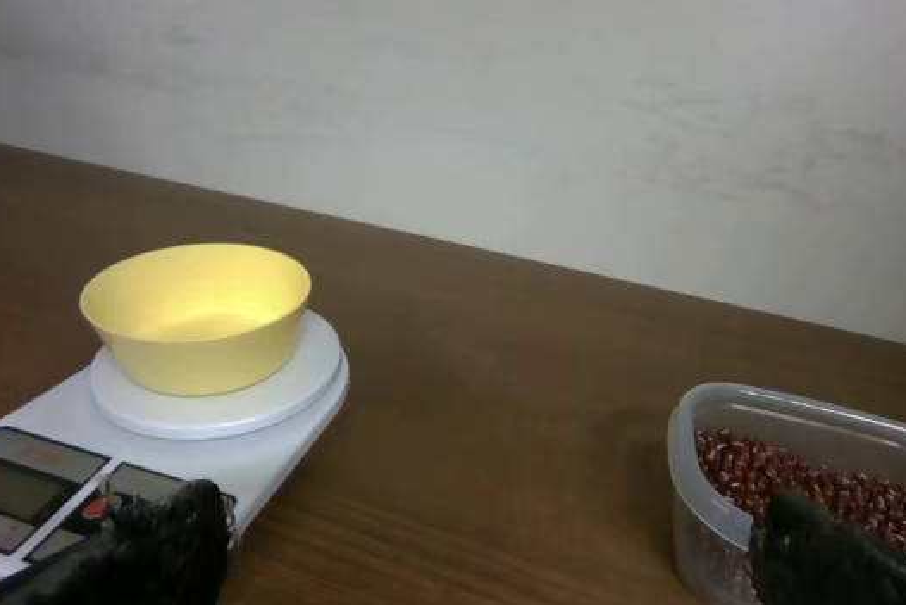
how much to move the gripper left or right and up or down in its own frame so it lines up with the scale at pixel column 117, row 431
0.206 m to the left, 0.113 m down.

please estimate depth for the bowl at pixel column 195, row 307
0.369 m.

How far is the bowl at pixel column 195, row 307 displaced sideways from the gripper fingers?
0.203 m to the left.

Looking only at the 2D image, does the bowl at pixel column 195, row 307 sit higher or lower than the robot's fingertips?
Higher.

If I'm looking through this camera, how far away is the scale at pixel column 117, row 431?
0.298 m.

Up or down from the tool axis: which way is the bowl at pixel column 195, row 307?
Down.

